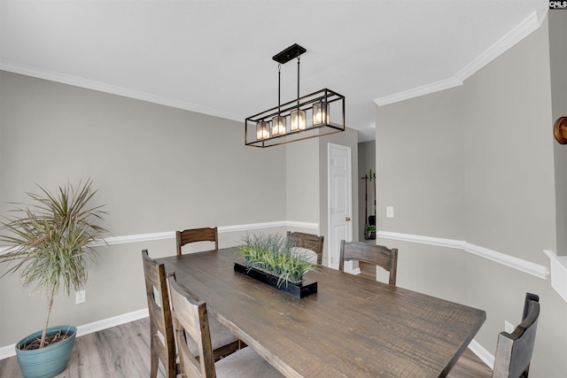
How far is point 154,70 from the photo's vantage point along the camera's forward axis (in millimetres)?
2361

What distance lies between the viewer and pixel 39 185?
2.35 meters

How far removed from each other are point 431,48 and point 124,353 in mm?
3537

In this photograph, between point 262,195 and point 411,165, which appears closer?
point 411,165

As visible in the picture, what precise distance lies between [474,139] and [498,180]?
469 mm

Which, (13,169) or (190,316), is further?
(13,169)

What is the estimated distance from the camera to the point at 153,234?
2.99 m

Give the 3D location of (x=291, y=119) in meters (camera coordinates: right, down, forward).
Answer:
(0.06, -0.47, 1.78)

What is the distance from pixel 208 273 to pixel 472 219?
7.43 feet

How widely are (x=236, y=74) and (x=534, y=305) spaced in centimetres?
250

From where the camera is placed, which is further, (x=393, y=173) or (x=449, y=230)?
(x=393, y=173)

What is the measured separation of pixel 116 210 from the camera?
2.76m

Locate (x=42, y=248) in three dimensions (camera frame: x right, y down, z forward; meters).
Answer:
(-1.85, 0.46, 2.02)

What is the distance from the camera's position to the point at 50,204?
2297 millimetres

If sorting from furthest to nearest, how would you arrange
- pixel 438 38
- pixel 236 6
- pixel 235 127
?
1. pixel 235 127
2. pixel 438 38
3. pixel 236 6

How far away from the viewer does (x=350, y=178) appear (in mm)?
4543

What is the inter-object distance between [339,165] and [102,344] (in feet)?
12.2

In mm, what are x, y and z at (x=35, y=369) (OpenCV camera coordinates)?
(-1802, 1315, 1912)

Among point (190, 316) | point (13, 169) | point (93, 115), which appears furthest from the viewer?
point (93, 115)

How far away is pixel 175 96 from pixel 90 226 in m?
1.62

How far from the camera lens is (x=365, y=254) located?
6.09 ft

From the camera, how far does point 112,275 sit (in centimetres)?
272

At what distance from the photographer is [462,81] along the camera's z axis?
2.46 meters
